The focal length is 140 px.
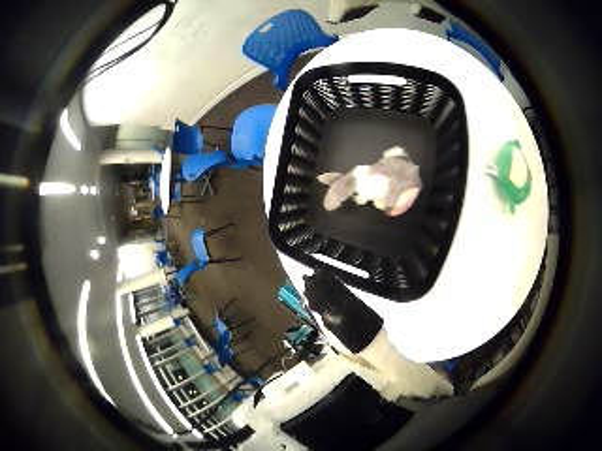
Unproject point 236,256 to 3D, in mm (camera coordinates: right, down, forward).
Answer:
(-961, 530, 2016)

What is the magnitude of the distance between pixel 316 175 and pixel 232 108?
2761mm

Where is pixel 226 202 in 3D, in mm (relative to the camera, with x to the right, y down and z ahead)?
(-1104, -306, 2002)

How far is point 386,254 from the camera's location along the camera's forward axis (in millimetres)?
275

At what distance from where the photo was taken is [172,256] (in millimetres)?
4010

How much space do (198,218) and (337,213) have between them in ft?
10.544

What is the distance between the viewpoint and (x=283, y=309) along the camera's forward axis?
5.467 ft

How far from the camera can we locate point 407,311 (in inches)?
9.97

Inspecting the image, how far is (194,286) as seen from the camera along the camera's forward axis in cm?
341.6

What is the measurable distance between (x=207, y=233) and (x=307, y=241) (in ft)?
5.784

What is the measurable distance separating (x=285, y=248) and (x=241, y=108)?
2.590m

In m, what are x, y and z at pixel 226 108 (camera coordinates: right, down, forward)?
(-1.368, -2.163, 2.001)

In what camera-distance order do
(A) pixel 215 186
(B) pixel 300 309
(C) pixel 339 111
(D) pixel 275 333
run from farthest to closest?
(A) pixel 215 186 → (D) pixel 275 333 → (B) pixel 300 309 → (C) pixel 339 111

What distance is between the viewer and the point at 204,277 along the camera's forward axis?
2.839 meters

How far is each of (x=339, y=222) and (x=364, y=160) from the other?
0.153m

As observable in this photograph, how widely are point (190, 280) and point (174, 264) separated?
1404 mm

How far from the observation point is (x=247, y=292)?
1.997 meters

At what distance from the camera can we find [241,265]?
197.2 cm

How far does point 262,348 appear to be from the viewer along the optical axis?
6.906ft

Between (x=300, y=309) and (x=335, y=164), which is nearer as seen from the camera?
(x=335, y=164)

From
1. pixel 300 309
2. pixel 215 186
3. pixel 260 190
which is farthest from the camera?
pixel 215 186

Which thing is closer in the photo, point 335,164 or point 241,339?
point 335,164

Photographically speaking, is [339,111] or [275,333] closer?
[339,111]
